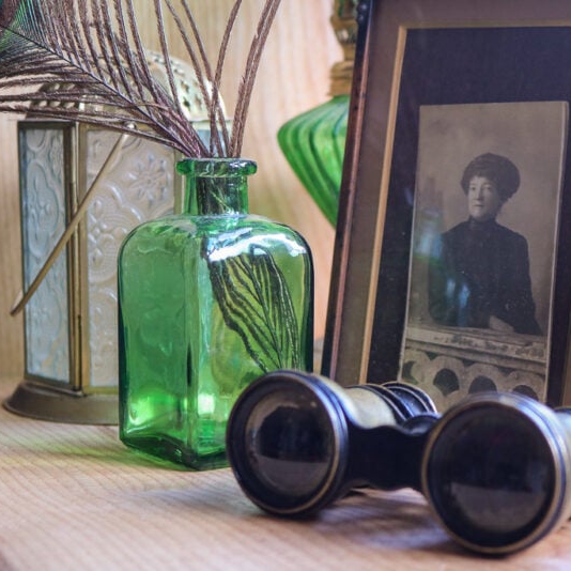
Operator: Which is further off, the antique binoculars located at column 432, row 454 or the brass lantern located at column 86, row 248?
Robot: brass lantern
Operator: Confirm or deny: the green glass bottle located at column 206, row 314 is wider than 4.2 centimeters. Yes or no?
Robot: yes
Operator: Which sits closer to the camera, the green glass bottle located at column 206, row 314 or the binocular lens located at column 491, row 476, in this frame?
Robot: binocular lens
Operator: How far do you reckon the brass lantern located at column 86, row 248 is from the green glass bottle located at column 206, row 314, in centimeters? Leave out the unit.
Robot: 10.5
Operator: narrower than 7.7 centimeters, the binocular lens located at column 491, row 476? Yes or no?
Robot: yes
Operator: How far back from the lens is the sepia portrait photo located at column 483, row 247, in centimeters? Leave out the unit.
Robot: 59.5
